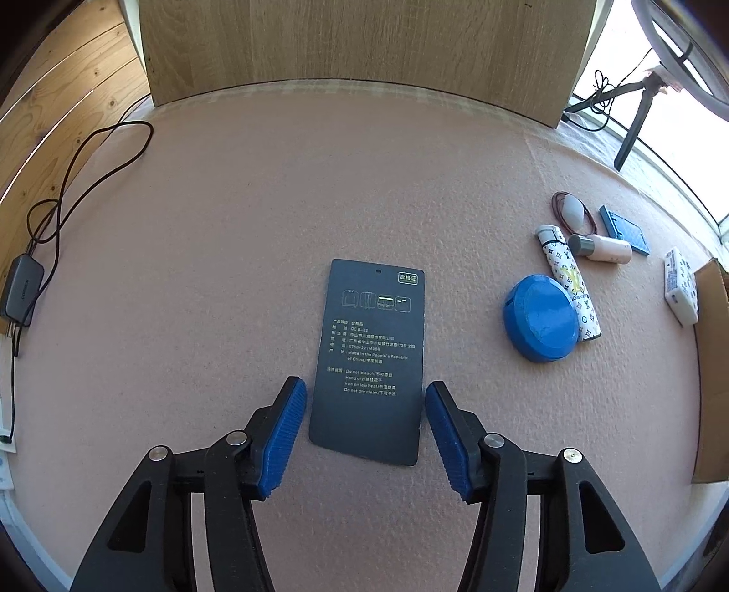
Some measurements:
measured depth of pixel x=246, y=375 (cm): 12
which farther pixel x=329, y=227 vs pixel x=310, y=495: pixel x=329, y=227
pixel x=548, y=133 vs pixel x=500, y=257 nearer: pixel x=500, y=257
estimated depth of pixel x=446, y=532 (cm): 10
